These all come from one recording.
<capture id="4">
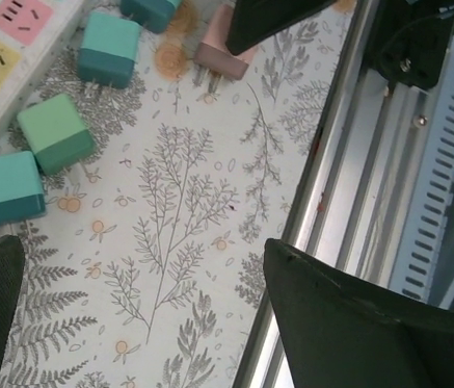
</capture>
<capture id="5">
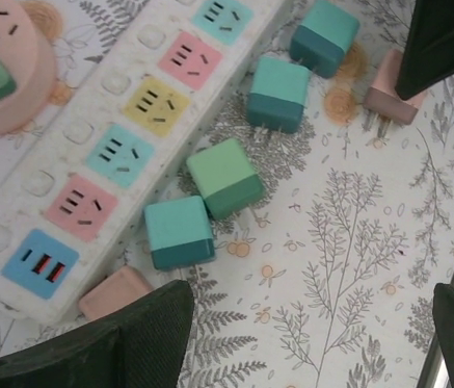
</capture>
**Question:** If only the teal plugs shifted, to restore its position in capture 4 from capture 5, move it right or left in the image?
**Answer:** Left

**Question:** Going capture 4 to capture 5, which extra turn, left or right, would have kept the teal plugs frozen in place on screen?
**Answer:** Right

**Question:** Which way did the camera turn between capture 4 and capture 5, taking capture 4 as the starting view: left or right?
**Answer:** Left

